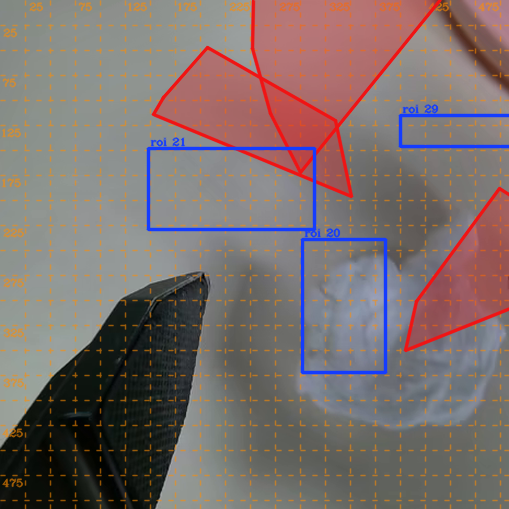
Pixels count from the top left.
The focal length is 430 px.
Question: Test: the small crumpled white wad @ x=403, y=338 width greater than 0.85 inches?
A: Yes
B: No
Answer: A

